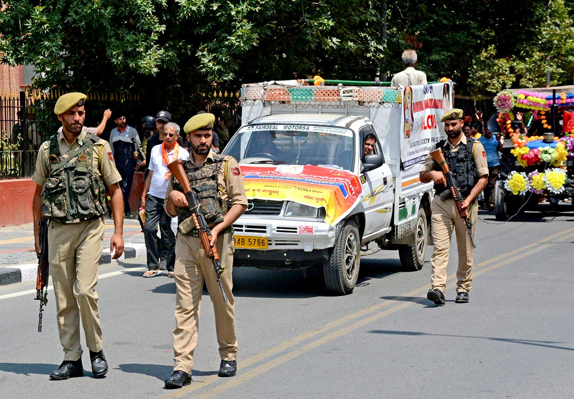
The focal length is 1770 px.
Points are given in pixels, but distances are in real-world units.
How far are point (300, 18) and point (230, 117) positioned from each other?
13.2ft

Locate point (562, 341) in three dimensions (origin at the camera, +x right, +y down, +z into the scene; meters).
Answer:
(2.30, 1.19, 14.77)

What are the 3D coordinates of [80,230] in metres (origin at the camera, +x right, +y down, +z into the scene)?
(-1.43, 0.21, 12.20)

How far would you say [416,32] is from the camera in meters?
50.9

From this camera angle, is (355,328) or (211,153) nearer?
(211,153)

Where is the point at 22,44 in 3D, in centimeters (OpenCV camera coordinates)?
(-478, -280, 3191)

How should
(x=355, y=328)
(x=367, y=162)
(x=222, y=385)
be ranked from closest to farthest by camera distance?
(x=222, y=385) < (x=355, y=328) < (x=367, y=162)

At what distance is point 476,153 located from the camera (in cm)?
1845

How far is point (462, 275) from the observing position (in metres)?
18.5

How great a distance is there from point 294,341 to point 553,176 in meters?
21.5

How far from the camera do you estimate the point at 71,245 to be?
1217cm

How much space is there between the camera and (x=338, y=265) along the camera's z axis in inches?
726

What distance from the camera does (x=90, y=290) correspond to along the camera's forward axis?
1214 centimetres

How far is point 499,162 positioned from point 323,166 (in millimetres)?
20247

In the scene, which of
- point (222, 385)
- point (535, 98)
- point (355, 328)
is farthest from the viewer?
point (535, 98)

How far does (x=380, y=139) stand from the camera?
22.2 m

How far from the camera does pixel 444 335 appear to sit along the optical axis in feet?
49.8

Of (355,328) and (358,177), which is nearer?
(355,328)

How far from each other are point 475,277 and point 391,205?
1410mm

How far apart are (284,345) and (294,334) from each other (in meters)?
0.83

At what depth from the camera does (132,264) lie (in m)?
24.3

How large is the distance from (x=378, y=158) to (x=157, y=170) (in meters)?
2.95

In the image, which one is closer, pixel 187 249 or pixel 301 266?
pixel 187 249
